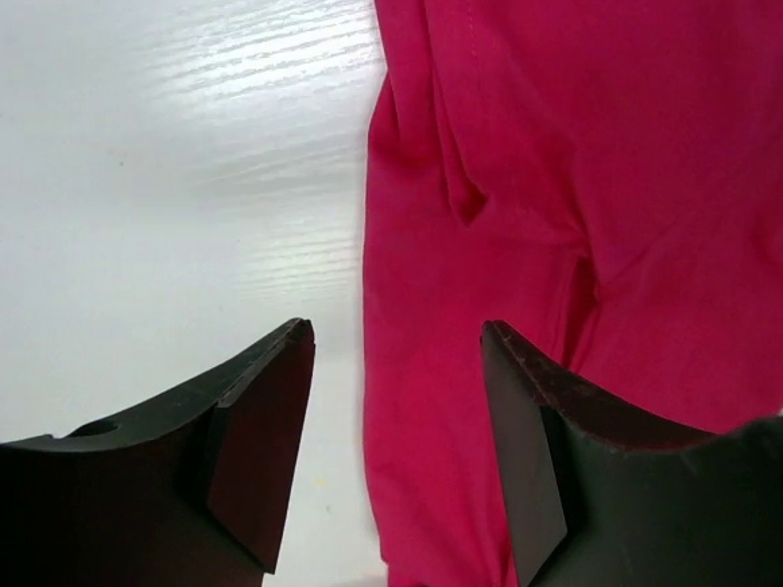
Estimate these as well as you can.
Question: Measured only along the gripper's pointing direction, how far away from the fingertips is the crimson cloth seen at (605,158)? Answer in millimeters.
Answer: 74

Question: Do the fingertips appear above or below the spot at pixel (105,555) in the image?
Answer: above

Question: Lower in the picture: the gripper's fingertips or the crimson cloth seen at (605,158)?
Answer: the gripper's fingertips

